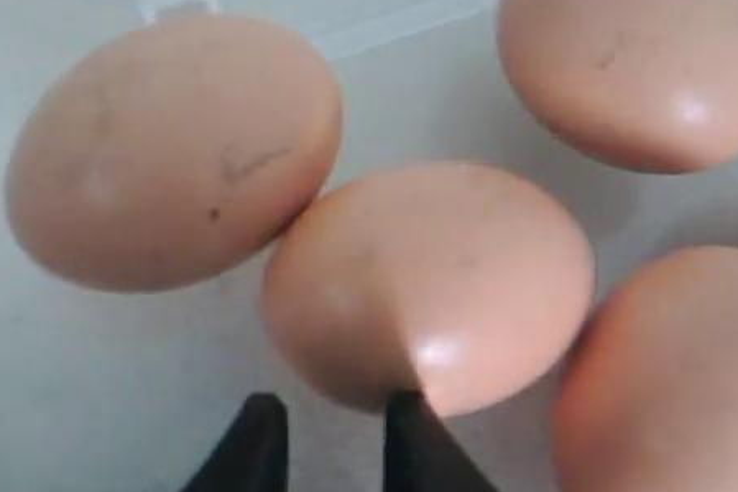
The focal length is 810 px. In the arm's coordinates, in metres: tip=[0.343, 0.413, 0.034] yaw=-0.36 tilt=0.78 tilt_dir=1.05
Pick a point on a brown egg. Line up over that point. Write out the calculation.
Brown egg: at (635, 46)
Spot straight below the gripper: (311, 478)
Error right in the image ≈ 0.047 m
Error up in the image ≈ 0.067 m
Image right, in the arm's axes = (cos(yaw), sin(yaw)) = (cos(-0.36), sin(-0.36)) = (0.936, -0.352)
Image up, in the arm's axes = (-sin(yaw), cos(yaw)) = (0.352, 0.936)
Move = error right * image right + error up * image up = 0.047 * (0.936, -0.352) + 0.067 * (0.352, 0.936) = (0.068, 0.046) m
Goal = tip + move = (0.343, 0.413) + (0.068, 0.046) = (0.411, 0.459) m
Distance to move = sqrt(0.068^2 + 0.046^2) = 0.082 m
Already lined up (within 0.02 m)? 0.082 >= 0.02, so no
